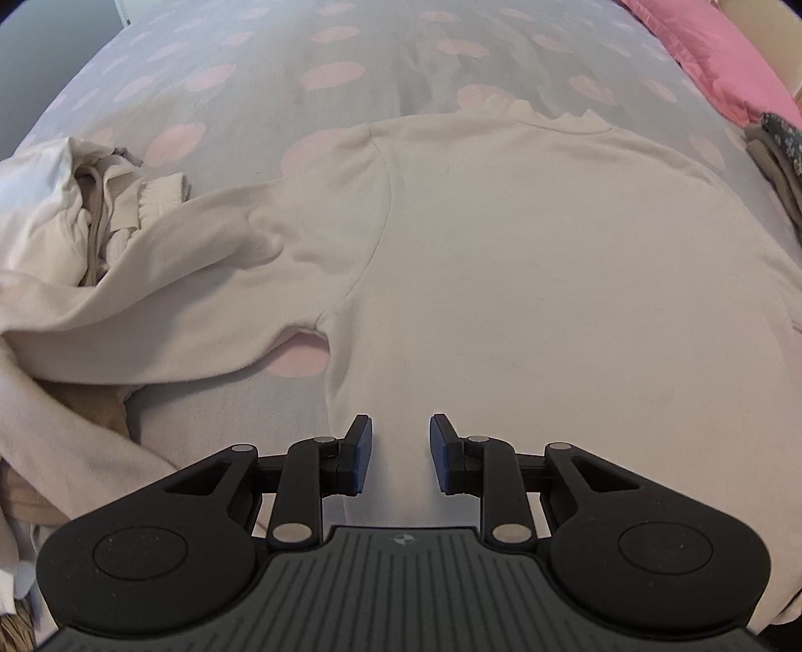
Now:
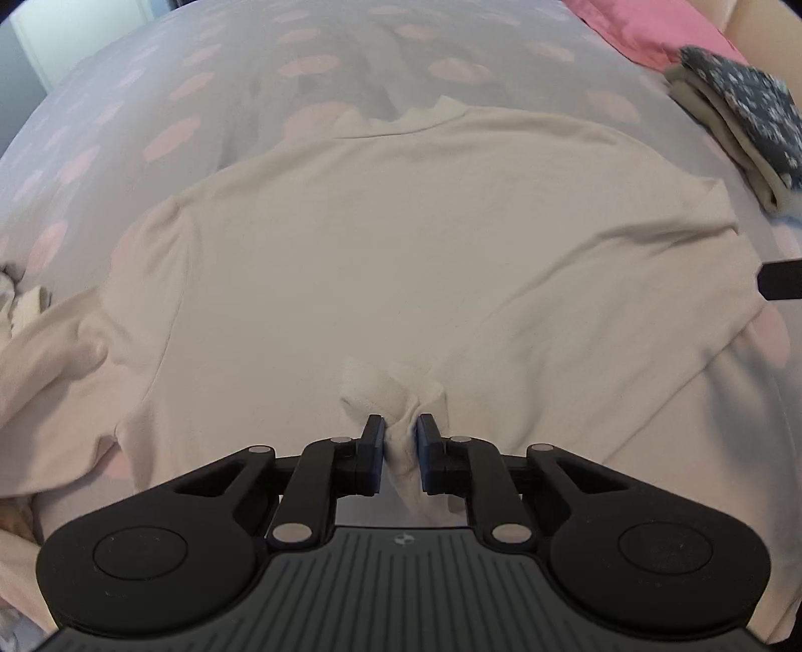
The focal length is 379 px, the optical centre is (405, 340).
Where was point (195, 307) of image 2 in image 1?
[403, 225]
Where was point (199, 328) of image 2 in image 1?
[411, 243]
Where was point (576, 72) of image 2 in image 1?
[679, 113]
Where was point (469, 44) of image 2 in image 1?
[595, 66]
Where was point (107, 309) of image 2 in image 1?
[284, 209]
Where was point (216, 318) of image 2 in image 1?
[428, 238]
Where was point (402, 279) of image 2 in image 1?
[582, 245]
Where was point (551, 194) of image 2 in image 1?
[671, 211]
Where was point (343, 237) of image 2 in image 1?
[535, 202]
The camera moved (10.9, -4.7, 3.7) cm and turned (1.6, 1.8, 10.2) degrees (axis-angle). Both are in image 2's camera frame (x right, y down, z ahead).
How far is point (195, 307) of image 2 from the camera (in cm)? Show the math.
Match in image 1: (403, 225)
Lens distortion: too large to triangulate
Estimated depth ≈ 20.9 cm
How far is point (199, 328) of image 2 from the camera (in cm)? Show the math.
Match in image 1: (411, 243)
Lens distortion: too large to triangulate
Estimated depth ≈ 20.3 cm
